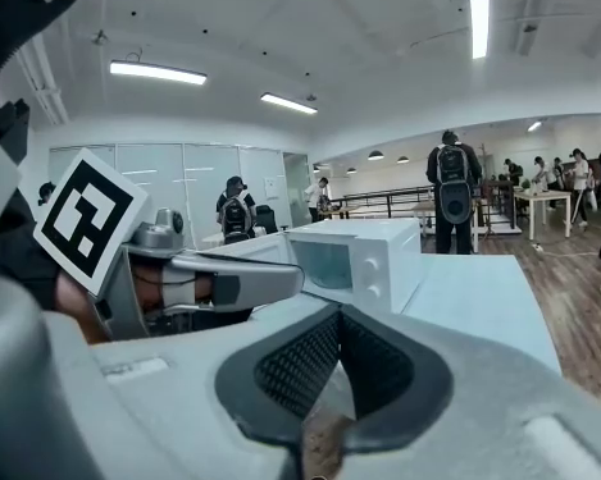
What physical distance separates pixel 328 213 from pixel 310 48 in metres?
3.095

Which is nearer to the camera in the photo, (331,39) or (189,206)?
(331,39)

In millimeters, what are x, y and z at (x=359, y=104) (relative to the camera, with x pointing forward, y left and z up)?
(3404, -1183, 2933)

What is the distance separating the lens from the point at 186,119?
2.827 m

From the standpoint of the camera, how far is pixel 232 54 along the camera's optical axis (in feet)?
7.216

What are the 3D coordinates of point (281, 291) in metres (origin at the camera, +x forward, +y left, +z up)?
(0.150, 0.015, -0.039)

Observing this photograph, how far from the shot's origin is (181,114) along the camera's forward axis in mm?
2757

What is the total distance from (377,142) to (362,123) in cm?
57.8

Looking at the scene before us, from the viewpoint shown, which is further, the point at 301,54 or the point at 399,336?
the point at 301,54

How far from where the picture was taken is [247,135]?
141.16 inches

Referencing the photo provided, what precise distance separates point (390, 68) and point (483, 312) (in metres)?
4.324

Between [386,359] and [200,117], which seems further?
[200,117]

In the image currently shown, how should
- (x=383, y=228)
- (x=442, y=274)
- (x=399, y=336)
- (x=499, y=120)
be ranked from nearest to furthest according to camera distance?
(x=399, y=336) → (x=383, y=228) → (x=442, y=274) → (x=499, y=120)

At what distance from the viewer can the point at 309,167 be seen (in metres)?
4.718

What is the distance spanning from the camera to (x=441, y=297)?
51.4 cm

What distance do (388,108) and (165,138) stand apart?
4.136 metres

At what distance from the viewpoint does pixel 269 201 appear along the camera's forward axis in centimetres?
409.9

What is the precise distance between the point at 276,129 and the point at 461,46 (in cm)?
407.1

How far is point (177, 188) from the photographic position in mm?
2947

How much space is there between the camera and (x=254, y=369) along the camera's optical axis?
0.190 ft

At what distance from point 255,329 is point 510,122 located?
431.7 cm

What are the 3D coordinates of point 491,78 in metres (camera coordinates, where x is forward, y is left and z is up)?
(1.527, -3.098, 2.647)

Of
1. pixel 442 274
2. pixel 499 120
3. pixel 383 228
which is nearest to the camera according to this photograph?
pixel 383 228
